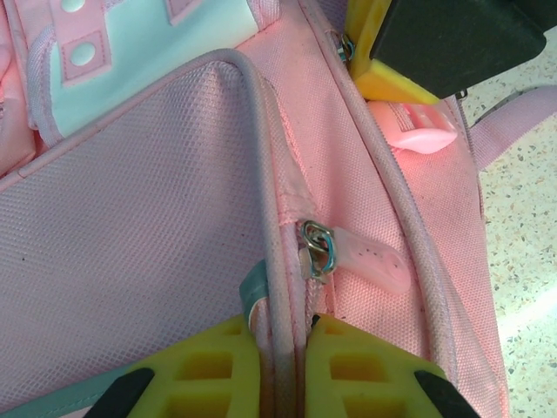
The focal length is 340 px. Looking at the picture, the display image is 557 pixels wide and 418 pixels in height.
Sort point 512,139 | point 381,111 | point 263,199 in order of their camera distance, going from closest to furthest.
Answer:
point 263,199 → point 381,111 → point 512,139

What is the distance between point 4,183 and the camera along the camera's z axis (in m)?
0.15

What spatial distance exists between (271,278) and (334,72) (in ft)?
0.31

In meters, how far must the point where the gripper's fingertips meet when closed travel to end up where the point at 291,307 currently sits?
0.02

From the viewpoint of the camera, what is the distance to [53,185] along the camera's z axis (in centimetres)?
14.3

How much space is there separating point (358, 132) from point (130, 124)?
89mm

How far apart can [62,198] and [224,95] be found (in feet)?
0.27

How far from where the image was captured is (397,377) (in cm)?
6.1

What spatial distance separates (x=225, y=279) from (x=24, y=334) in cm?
9.8

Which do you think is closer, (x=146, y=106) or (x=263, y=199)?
(x=263, y=199)

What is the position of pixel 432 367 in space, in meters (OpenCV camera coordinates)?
(0.029, 0.030, 0.064)

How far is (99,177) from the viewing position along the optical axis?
0.14 meters

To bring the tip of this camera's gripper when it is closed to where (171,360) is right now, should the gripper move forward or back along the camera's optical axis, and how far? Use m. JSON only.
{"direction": "back", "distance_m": 0.026}

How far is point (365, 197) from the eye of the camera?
11.0 centimetres

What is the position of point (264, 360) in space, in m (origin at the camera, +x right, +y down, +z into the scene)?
(-0.003, 0.031, 0.069)

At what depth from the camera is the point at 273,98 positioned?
0.377 ft

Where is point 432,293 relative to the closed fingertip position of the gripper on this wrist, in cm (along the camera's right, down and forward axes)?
(4.2, -1.1, 0.2)

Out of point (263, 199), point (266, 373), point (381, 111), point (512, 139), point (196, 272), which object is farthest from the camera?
point (512, 139)

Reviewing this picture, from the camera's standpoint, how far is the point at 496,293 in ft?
0.66

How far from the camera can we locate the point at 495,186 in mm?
209

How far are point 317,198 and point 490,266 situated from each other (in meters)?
0.15

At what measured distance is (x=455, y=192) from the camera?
0.458 ft

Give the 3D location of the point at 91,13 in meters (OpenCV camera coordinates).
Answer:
(-0.092, -0.096, 0.165)

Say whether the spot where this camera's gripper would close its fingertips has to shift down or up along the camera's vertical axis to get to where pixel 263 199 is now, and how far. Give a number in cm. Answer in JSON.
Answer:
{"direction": "up", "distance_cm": 3.7}

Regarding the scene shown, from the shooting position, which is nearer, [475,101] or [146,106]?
[146,106]

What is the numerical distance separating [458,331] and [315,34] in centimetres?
12.4

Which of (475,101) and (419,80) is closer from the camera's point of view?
(419,80)
